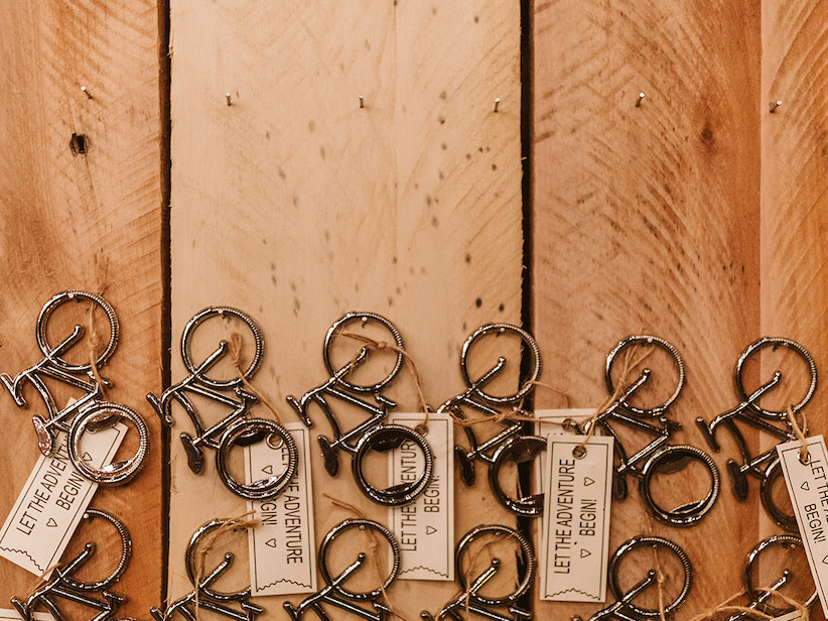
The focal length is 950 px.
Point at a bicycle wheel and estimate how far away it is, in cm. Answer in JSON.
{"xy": [100, 420], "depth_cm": 35.2}
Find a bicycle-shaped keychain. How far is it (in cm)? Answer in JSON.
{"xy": [236, 620], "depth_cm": 35.1}
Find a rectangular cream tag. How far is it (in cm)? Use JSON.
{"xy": [824, 527], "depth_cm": 34.6}
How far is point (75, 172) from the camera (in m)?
0.35
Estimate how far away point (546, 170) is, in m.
0.35
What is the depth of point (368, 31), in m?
0.35
